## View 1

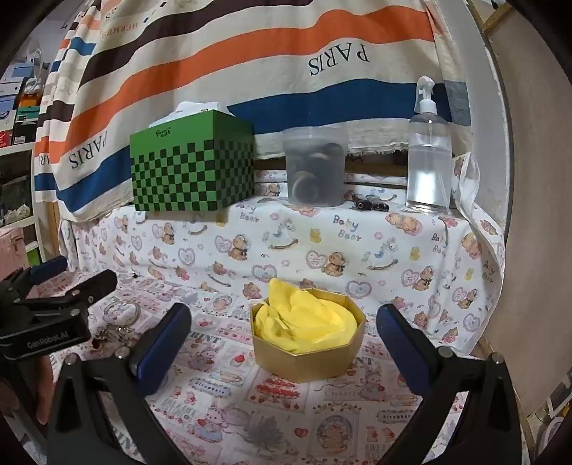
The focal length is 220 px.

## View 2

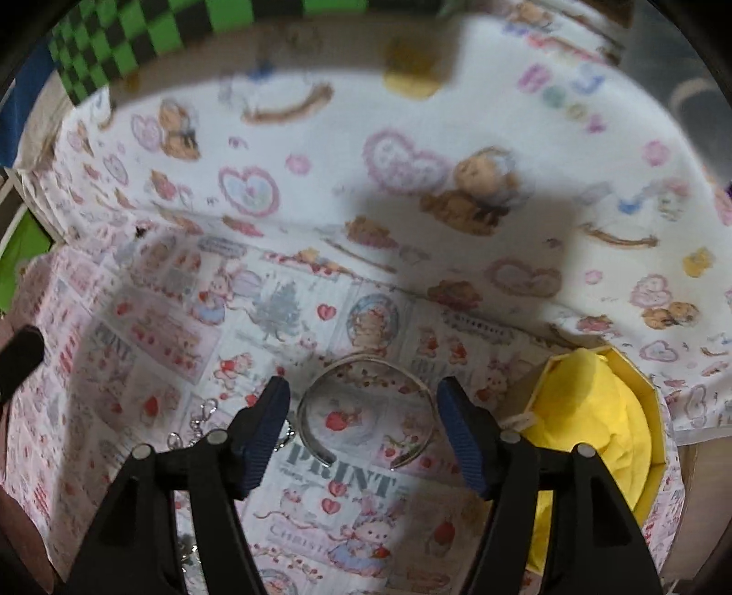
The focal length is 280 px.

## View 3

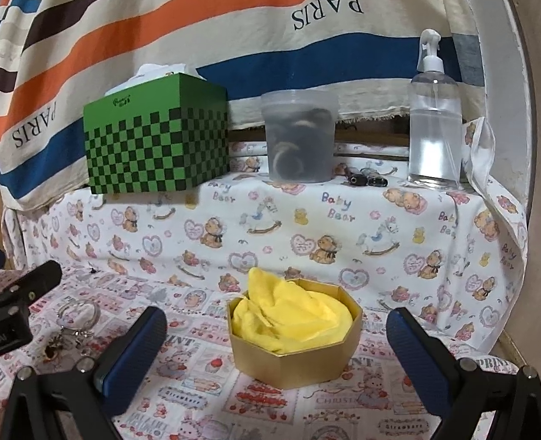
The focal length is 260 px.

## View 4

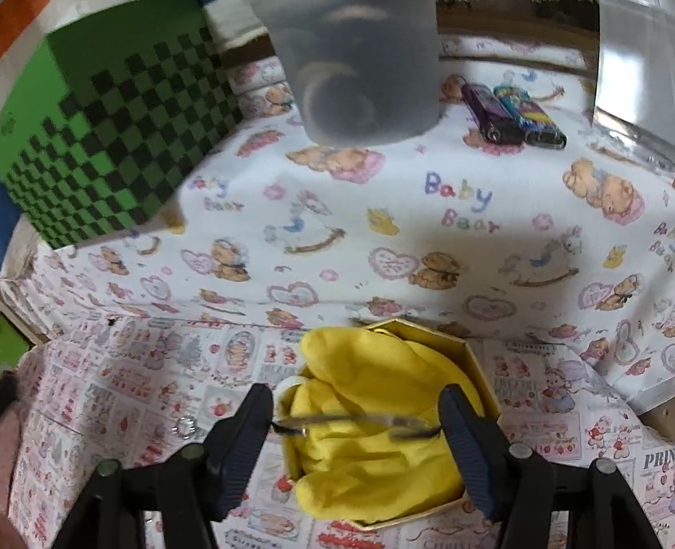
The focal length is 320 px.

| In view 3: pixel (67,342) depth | 20.0 cm |
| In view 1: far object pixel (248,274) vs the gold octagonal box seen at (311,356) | Pixel (248,274) |
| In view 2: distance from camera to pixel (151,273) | 16.4 cm |
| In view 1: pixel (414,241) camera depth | 23.5 cm |
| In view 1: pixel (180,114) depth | 27.2 cm |
